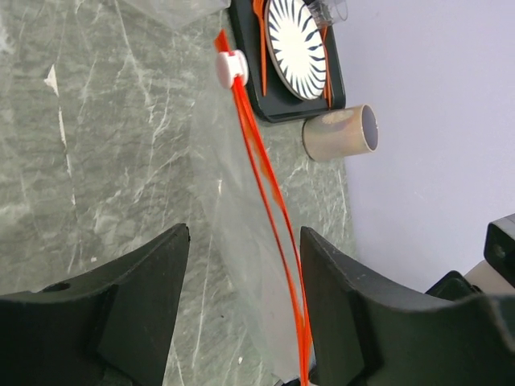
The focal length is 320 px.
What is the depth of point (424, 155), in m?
0.677
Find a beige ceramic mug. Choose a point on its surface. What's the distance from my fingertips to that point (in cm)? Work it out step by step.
Where the fingertips would meet: at (243, 232), depth ~ 14.9 cm
Beige ceramic mug: at (342, 133), depth ~ 54.3 cm
Ahead = object depth - fingertip depth = 54.3 - 14.9 = 39.4 cm
Right of the fingertips ~ 15.4 cm
Down from the fingertips ~ -12.5 cm
Distance = sqrt(ahead**2 + right**2 + down**2) = sqrt(39.4**2 + 15.4**2 + (-12.5)**2) = 44.1 cm
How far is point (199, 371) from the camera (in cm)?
36.6
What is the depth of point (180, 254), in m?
0.133
